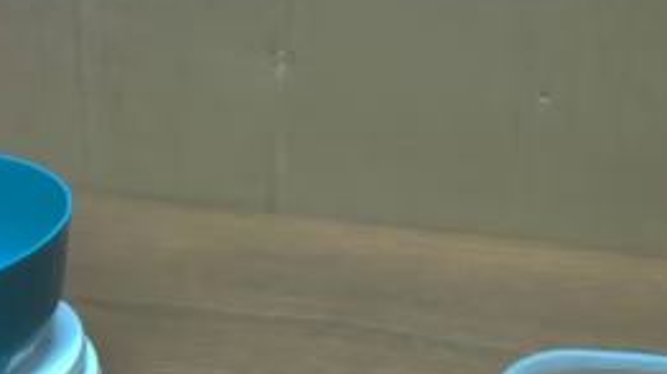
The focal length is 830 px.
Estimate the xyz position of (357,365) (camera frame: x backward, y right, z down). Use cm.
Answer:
(-45.5, 1.4, 9.9)

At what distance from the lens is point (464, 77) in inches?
23.10

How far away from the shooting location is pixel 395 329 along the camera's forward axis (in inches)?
19.32

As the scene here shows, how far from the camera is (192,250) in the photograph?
1.931ft

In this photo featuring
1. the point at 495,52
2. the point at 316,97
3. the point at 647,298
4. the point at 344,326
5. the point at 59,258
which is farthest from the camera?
the point at 316,97

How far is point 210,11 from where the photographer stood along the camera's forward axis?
0.615 meters

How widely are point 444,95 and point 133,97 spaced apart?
23.1 cm

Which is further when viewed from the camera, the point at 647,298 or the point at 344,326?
the point at 647,298

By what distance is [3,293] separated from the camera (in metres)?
0.344

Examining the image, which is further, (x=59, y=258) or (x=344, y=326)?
(x=344, y=326)

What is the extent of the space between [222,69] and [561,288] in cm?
28.9

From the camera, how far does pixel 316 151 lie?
2.073 feet

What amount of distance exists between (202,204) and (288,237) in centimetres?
8.8

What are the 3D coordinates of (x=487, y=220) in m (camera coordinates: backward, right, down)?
(-0.618, 0.117, 0.025)

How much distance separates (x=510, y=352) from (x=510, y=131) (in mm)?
187

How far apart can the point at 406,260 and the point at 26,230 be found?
0.811 ft

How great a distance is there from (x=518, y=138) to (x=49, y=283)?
0.343 meters

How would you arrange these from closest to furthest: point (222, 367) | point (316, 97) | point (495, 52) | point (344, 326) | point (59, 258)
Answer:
1. point (59, 258)
2. point (222, 367)
3. point (344, 326)
4. point (495, 52)
5. point (316, 97)

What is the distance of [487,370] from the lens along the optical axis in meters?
0.449

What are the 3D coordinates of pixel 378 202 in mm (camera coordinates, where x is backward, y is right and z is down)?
(-634, 36, 12)

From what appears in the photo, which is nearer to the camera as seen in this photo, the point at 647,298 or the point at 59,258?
the point at 59,258

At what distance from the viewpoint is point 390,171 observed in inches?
24.55

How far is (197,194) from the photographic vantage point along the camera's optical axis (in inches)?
26.24
